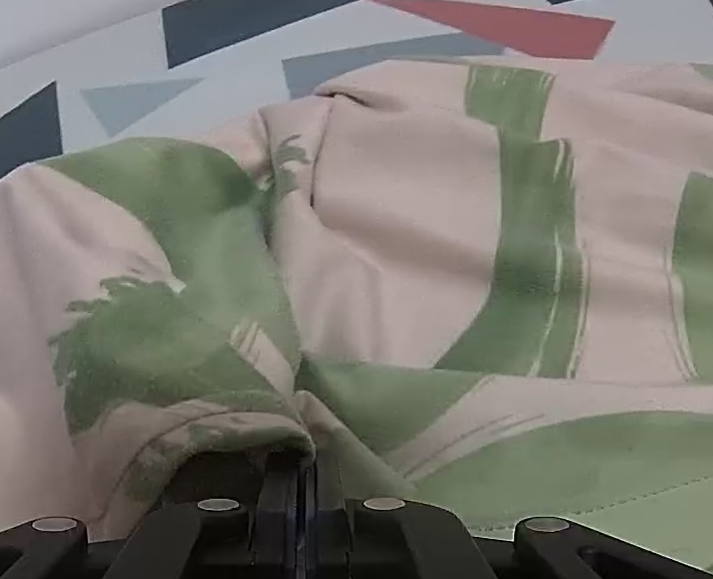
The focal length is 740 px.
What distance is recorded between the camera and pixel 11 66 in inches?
15.33

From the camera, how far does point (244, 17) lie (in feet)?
1.244

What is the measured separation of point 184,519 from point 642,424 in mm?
127

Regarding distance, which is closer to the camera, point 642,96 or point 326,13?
point 642,96

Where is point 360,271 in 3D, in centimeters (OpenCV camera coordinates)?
(0.1, -0.5, 22.2)

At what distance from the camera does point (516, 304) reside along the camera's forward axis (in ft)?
0.719

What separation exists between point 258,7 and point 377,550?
349 millimetres

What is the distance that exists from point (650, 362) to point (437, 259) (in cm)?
7.1

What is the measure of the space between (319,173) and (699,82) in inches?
6.28

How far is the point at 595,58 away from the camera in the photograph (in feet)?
1.022

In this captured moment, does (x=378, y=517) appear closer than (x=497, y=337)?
Yes

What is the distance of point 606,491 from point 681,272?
0.288 ft

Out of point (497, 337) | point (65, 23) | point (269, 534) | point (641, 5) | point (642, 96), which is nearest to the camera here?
point (269, 534)

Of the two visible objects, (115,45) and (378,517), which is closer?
(378,517)

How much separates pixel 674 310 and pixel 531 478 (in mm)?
84

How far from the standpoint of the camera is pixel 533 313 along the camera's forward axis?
21.7 centimetres

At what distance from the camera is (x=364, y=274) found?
22.2 cm

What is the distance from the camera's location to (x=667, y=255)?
0.224 metres

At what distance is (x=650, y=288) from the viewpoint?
0.712ft

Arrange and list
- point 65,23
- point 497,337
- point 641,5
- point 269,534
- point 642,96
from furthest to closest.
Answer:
1. point 65,23
2. point 641,5
3. point 642,96
4. point 497,337
5. point 269,534

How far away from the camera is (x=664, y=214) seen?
0.231m

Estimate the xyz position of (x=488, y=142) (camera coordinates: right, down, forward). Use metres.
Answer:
(0.045, -0.049, 0.249)

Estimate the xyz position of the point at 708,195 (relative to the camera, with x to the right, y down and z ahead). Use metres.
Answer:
(0.119, -0.032, 0.232)
